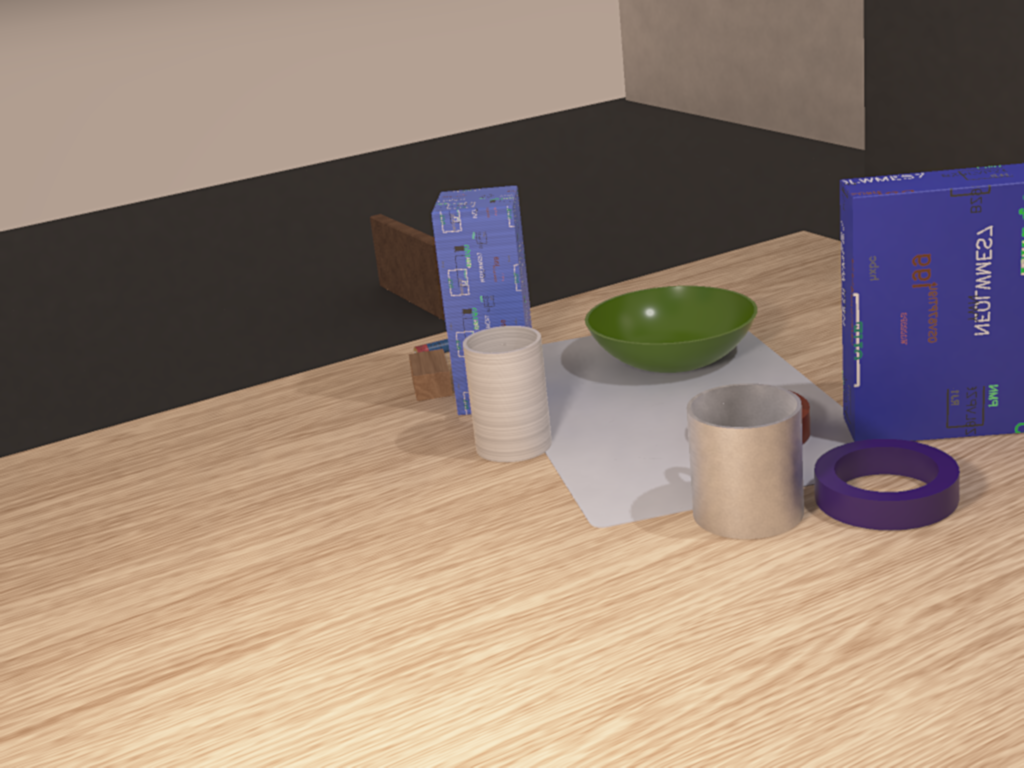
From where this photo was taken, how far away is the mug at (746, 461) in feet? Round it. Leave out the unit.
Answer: 3
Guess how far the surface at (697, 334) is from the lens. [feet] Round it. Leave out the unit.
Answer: 5
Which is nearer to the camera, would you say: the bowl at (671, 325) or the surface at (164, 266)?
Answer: bowl at (671, 325)
